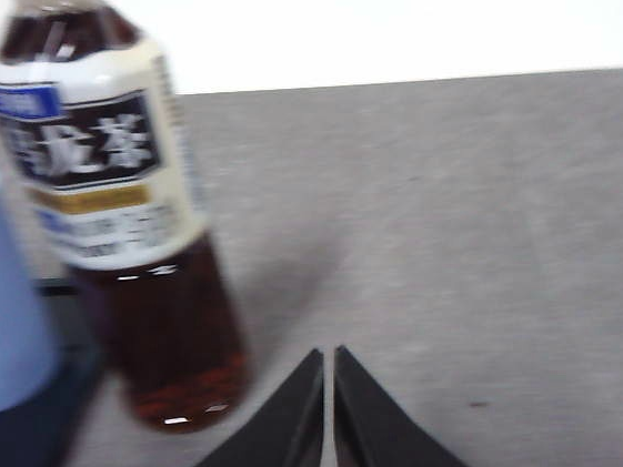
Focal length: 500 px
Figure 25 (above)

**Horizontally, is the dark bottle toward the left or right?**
left

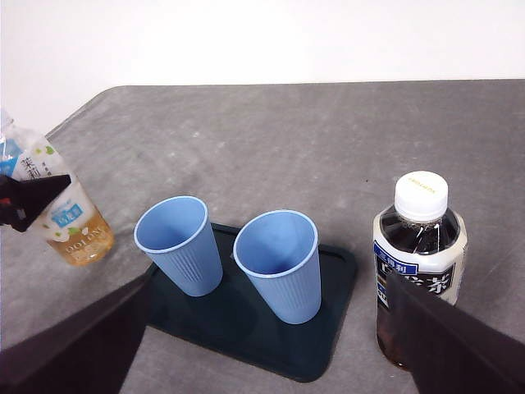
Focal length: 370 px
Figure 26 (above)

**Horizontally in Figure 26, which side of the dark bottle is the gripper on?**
left

